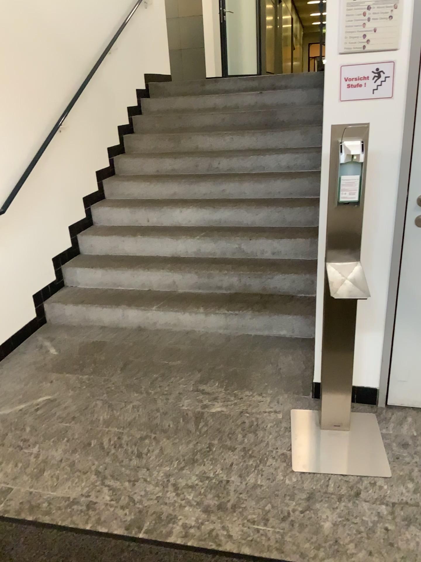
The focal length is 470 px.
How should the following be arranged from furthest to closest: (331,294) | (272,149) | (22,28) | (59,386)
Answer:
(272,149), (22,28), (59,386), (331,294)

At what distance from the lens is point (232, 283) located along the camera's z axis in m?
3.26

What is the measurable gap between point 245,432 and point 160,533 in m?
0.62

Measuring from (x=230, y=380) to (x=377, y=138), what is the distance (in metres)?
1.44

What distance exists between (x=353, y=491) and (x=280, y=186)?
8.47 feet

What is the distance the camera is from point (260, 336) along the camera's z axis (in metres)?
2.97

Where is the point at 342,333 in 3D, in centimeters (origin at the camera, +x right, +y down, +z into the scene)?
(58, 26, 206)

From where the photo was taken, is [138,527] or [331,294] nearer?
[138,527]

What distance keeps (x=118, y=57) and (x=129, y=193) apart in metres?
1.49

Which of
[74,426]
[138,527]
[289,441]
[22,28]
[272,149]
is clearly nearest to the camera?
[138,527]

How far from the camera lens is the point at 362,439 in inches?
82.4

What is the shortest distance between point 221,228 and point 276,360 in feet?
4.27

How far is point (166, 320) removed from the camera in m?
3.16

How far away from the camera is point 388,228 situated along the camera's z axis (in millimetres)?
1991

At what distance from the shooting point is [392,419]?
7.20 feet

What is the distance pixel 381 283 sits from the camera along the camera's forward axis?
2.08 m

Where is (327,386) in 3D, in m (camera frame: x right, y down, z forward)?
(0.57, 0.54, 2.26)

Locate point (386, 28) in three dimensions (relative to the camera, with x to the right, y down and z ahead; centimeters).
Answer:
(65, -91, 173)

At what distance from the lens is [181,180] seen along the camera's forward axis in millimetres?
4180

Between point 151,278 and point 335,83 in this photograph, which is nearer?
point 335,83

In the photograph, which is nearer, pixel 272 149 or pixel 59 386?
pixel 59 386

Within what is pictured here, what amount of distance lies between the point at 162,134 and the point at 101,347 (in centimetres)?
264

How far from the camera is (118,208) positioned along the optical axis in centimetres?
399
